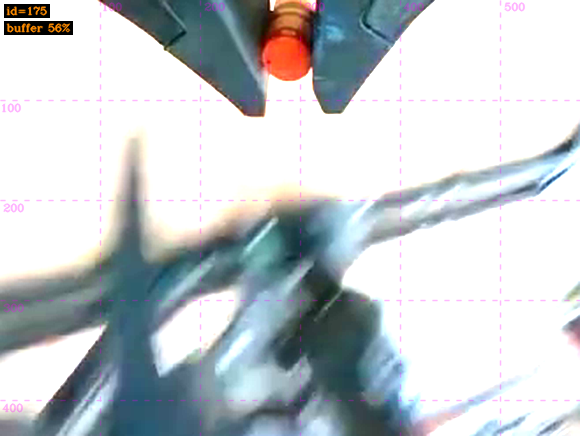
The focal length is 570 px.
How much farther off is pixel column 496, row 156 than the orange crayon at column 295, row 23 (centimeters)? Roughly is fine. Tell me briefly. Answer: 55 cm more distance.
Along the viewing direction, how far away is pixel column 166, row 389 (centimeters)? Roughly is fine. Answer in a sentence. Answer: It's roughly 13 cm from the lens.
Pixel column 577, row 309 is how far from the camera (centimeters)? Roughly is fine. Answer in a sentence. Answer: Its depth is about 430 cm.
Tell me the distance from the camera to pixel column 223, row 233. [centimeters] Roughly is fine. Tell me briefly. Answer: About 54 cm from the camera.
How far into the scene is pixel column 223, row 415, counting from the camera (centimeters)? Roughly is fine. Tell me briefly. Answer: Roughly 15 cm from the viewpoint.
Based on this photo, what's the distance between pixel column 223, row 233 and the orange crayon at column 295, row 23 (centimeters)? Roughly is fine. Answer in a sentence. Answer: That's roughly 45 cm.
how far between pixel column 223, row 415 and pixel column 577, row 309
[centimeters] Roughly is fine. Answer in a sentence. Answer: That's roughly 478 cm.
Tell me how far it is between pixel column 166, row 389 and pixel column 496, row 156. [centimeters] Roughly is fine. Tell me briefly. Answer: About 59 cm.
